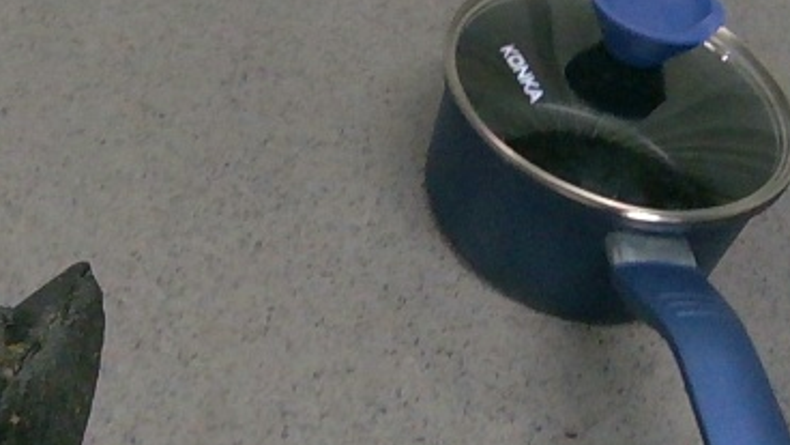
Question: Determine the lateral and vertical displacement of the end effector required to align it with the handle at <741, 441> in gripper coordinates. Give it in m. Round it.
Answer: The gripper should go 0.10 m to the right and 0.14 m down.

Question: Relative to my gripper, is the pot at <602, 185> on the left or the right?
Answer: right

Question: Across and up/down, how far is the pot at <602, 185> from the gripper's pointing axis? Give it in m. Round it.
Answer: To center the pot at <602, 185> on the tool axis, the gripper moves 0.08 m to the right and 0.12 m down.

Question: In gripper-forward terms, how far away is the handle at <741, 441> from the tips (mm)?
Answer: About 97 mm along the axis.

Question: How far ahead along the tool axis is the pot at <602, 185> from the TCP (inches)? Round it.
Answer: 8 in more.

